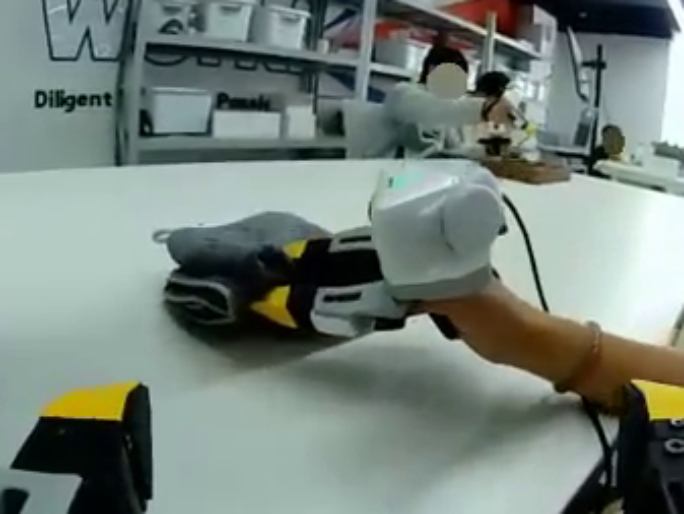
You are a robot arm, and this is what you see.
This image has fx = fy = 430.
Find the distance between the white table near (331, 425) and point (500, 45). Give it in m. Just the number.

4.45

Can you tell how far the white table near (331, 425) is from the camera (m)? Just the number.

0.27

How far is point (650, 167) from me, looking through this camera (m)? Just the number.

2.90

